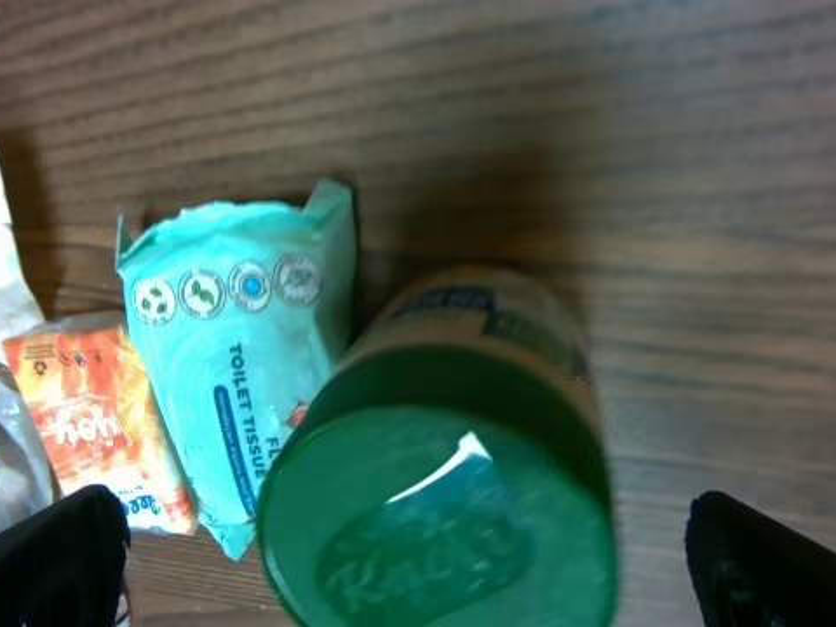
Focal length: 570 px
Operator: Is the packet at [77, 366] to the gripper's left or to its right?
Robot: Left.
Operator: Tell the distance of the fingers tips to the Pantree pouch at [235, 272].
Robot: 0.092 meters.
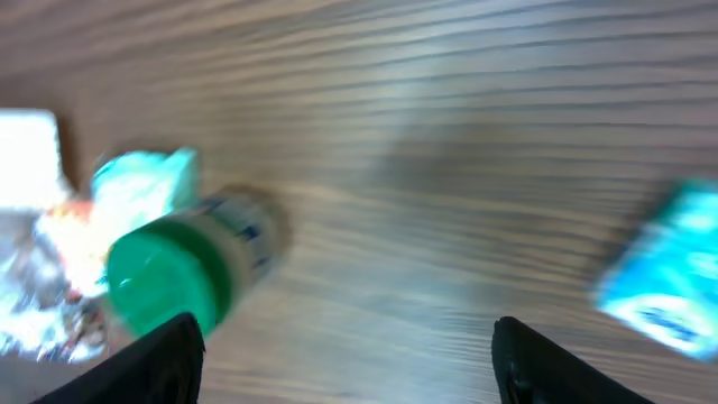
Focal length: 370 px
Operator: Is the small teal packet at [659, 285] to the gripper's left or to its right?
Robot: Right.
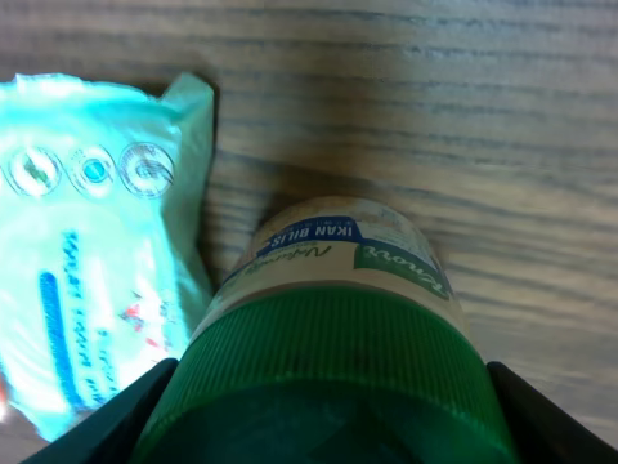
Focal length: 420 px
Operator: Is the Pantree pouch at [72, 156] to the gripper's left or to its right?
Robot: Left.
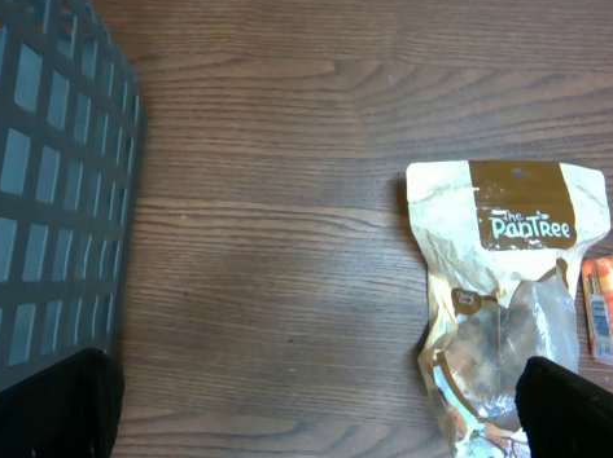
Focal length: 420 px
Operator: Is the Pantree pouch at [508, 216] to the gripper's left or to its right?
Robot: Right.
